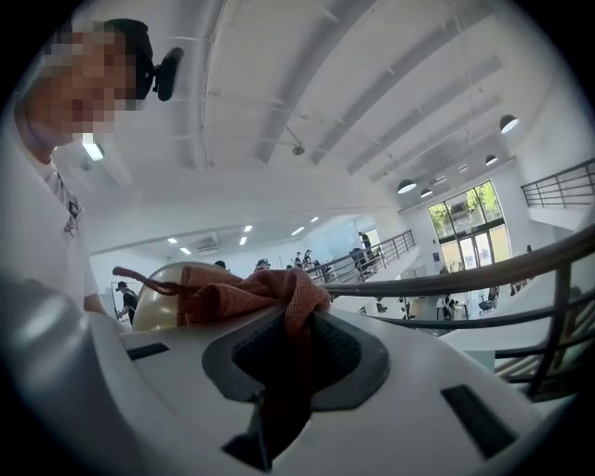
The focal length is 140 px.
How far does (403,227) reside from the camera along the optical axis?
6.075m

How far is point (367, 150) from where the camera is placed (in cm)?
364.1

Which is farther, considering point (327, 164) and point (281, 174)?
point (327, 164)

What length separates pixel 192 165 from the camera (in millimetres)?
2205

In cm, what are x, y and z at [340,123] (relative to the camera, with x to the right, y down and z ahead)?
(93.3, -256.8, 257.1)

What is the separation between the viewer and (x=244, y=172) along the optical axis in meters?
2.737

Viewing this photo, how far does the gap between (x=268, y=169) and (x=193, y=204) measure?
1.764m

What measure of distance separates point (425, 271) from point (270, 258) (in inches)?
295.07

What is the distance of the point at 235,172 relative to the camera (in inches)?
103.70

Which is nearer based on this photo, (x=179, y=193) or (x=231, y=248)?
(x=179, y=193)

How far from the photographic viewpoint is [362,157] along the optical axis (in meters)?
3.879

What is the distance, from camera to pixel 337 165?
4.102m

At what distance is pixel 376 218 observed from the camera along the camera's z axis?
4891 millimetres

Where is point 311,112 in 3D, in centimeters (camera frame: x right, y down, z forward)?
(23.9, -235.2, 210.7)

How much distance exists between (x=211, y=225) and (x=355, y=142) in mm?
4001

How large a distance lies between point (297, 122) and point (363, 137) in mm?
1948

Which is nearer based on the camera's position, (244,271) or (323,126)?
(323,126)
